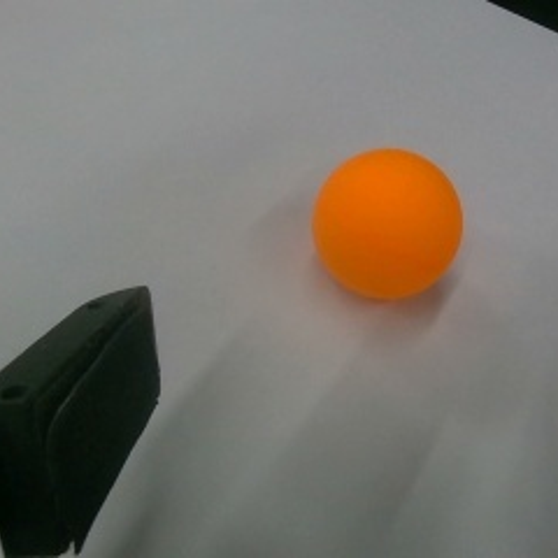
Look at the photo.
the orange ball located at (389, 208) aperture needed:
38mm.
